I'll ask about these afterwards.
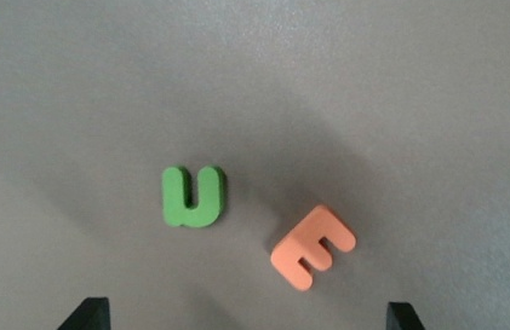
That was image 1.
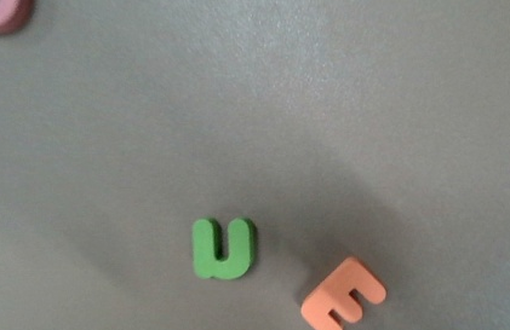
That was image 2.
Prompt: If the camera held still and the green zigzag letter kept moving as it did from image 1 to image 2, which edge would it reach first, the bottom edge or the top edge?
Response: the bottom edge

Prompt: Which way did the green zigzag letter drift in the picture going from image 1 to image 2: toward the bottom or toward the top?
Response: toward the bottom

